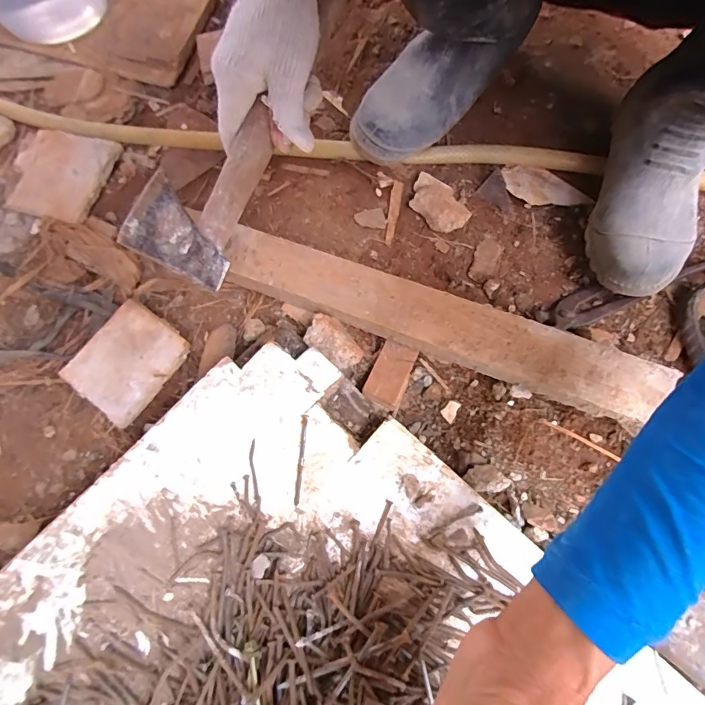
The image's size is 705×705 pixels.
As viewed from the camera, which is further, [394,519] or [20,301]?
[20,301]

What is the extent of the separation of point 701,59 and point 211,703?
634 millimetres

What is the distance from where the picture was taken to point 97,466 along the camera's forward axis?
1.315 ft

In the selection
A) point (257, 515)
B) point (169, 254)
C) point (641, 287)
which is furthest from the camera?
point (641, 287)

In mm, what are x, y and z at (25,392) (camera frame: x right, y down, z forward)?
(-341, 42, 421)

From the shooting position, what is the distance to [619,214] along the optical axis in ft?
1.287

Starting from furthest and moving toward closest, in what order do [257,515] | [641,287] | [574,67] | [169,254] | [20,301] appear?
[574,67] → [20,301] → [641,287] → [257,515] → [169,254]

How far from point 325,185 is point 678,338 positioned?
0.410 m

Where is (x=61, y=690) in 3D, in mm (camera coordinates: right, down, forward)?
(-210, 245, 292)

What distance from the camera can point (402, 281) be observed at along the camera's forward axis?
1.307 ft

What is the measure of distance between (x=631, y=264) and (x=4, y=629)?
1.995 feet

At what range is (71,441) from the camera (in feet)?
1.330

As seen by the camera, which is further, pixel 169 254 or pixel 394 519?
pixel 394 519

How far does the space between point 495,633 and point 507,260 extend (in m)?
0.341

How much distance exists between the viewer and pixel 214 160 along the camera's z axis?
0.494 m

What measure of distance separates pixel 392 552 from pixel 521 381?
0.620 ft

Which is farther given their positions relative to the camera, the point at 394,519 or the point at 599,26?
the point at 599,26

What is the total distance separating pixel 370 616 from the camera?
0.308 m

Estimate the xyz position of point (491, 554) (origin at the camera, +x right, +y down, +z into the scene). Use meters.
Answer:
(0.113, 0.164, 0.328)

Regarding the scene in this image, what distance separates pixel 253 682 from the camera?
0.935 ft

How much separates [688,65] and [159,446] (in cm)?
56.0

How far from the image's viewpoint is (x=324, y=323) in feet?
1.294

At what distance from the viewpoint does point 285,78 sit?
317 mm
